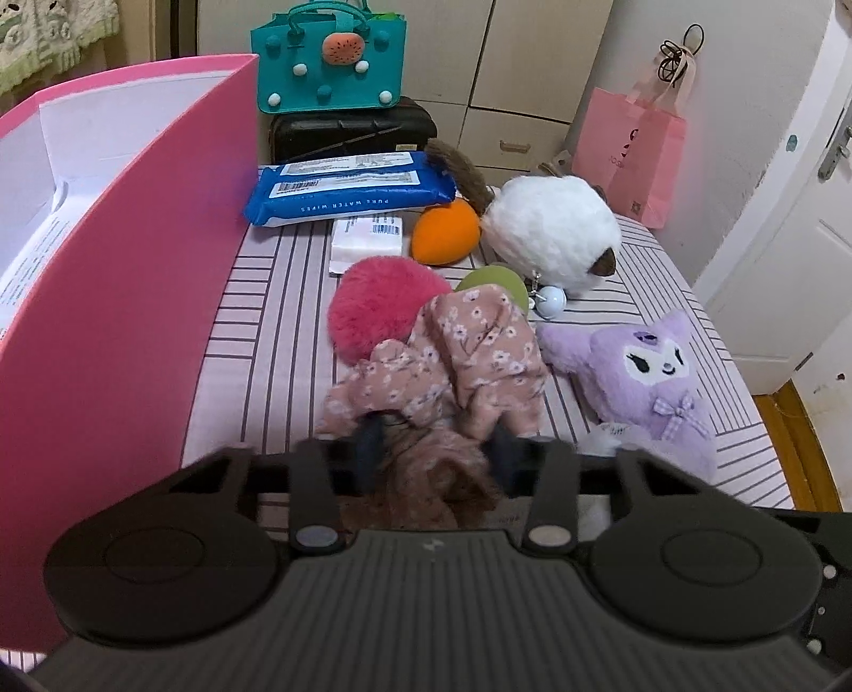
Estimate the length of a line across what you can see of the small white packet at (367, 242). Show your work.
True size ≈ 4.0 cm
Opposite edges: (331, 247), (402, 239)
Apparent size = √((402 − 331)² + (247 − 239)²) = 71 px
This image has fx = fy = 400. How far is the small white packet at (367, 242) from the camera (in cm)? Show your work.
Depth = focal length × true size ÷ apparent size = 400 × 4.0 ÷ 71 = 22.5 cm
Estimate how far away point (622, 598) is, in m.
0.038
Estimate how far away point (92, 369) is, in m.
0.074
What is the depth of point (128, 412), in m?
0.093
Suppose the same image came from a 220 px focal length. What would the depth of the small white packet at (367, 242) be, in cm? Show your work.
Depth = focal length × true size ÷ apparent size = 220 × 4.0 ÷ 71 = 12.4 cm
